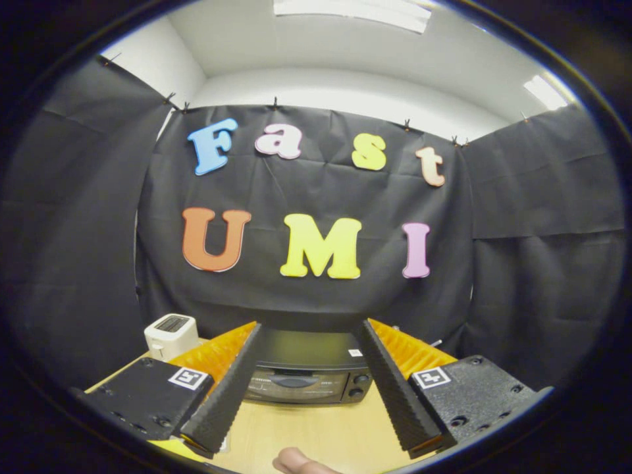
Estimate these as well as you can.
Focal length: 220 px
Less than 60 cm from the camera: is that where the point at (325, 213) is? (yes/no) no
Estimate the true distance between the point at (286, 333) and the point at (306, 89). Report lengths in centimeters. 158.9
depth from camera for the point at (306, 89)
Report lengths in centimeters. 114.0
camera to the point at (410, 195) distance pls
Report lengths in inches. 42.0
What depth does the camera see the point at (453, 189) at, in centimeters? 111.1
